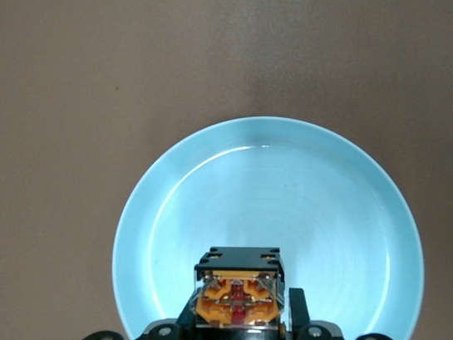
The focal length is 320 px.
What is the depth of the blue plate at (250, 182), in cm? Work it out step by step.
Real span ~ 18.0 cm
Edges: (118, 225), (417, 233)
Span in the image = sqrt((417 - 118)**2 + (233 - 225)**2) = 299 px
Distance from the camera = focal length * real span / span in the image = 320 * 18.0 / 299 = 19.3 cm
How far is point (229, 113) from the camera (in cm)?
20.9
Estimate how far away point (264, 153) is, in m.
0.200
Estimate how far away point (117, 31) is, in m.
0.211
